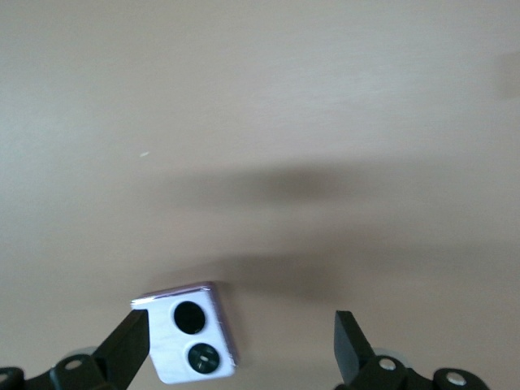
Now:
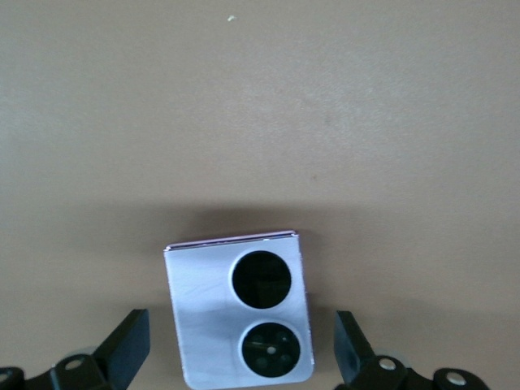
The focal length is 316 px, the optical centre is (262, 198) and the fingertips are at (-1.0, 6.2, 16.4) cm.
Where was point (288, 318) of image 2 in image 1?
[210, 339]
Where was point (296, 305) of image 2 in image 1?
[213, 331]
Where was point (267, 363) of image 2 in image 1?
[203, 366]
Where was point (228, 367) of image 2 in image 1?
[181, 369]
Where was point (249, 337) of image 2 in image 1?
[189, 351]
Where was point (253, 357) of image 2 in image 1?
[194, 363]
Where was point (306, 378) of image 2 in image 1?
[230, 374]
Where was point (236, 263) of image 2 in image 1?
[174, 309]
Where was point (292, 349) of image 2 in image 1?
[215, 357]
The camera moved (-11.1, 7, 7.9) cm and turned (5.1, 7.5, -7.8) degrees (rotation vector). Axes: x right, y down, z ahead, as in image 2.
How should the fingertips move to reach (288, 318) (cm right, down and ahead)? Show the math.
In image 1: (210, 339)
Lens distortion: small
Corrected for the turn = (210, 339) rotated by (-5.1, -7.5, 7.8) degrees = (140, 368)
Shift in x = 140 - 288 = -148 px
Pixels from centre = 140 - 262 = -122 px
Depth = (focal length · move right - pixels from centre · move ahead) / shift = (316 · (-11.1) - (-122) · 7.9) / (-148) = (-3507.6 - (-963.8)) / (-148) = -2543.8 / (-148) = 17.2 cm
Right of the camera = (x - centre x) · depth / focal length = (288 - 262) · 17.2 / 316 = 1.4 cm
Down from the camera = (y - centre y) · depth / focal length = (318 - 198) · 17.2 / 316 = 6.5 cm
Offset = (right, down, depth) - fingertips = (1.4, 6.5, 17.2) - (-1.0, 6.2, 16.4) = (2.4, 0.3, 0.8) cm
If I closed now, would that point be between the fingertips? maybe
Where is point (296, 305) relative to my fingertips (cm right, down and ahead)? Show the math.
In image 1: (213, 331)
Lens distortion: small
Corrected for the turn = (213, 331) rotated by (-5.1, -7.5, 7.8) degrees = (145, 359)
Shift in x = 145 - 296 = -151 px
Pixels from centre = 145 - 262 = -117 px
Depth = (focal length · move right - pixels from centre · move ahead) / shift = (316 · (-11.1) - (-117) · 7.9) / (-151) = (-3507.6 - (-924.3)) / (-151) = -2583.3 / (-151) = 17.1 cm
Right of the camera = (x - centre x) · depth / focal length = (296 - 262) · 17.1 / 316 = 1.8 cm
Down from the camera = (y - centre y) · depth / focal length = (305 - 198) · 17.1 / 316 = 5.8 cm
Offset = (right, down, depth) - fingertips = (1.8, 5.8, 17.1) - (-1.0, 6.2, 16.4) = (2.8, -0.4, 0.7) cm
If I closed now, would that point be between the fingertips? maybe
